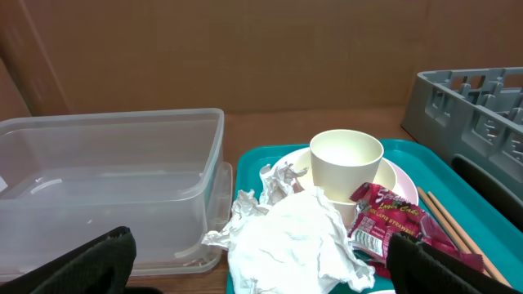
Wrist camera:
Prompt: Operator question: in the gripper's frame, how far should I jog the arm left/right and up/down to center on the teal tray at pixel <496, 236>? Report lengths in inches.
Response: right by 10.0 in, down by 5.5 in

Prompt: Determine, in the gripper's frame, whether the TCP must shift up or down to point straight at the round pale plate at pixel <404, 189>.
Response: down

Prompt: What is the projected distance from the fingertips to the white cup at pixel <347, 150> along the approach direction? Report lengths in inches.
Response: 7.9 in

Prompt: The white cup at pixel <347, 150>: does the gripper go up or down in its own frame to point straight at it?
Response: down

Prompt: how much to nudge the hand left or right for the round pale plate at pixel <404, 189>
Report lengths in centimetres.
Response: right by 18.0 cm

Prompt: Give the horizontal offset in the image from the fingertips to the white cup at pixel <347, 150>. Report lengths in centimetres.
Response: right by 9.8 cm

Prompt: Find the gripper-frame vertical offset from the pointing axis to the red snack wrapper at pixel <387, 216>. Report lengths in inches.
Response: down by 4.0 in

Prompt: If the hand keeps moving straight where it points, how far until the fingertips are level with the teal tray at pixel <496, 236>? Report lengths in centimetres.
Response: 14.4 cm

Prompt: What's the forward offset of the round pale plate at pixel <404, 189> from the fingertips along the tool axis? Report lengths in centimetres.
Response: 20.6 cm

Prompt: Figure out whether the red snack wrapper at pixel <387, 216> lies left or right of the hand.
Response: right

